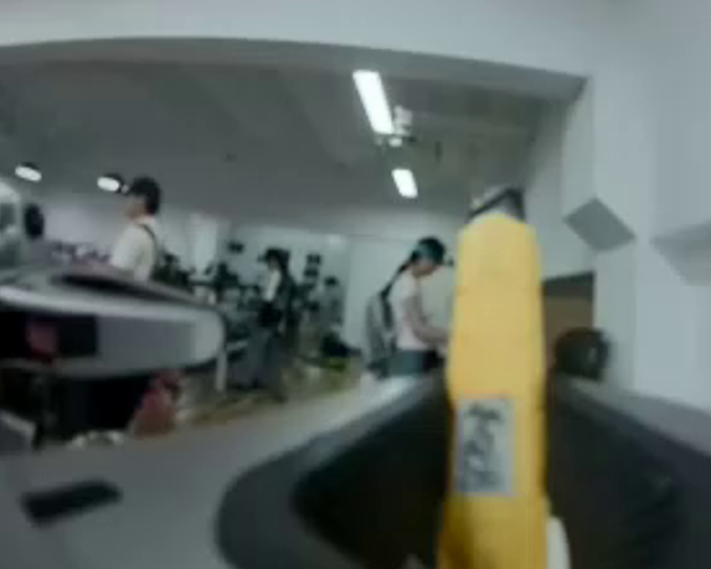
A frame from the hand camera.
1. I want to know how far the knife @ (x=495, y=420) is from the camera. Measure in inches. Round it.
4in
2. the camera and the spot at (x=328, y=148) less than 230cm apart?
No
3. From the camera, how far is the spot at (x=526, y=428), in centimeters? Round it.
10cm
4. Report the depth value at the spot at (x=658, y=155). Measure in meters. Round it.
0.80m
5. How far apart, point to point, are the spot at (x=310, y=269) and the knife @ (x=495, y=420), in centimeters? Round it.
592cm
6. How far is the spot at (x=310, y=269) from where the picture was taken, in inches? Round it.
235in
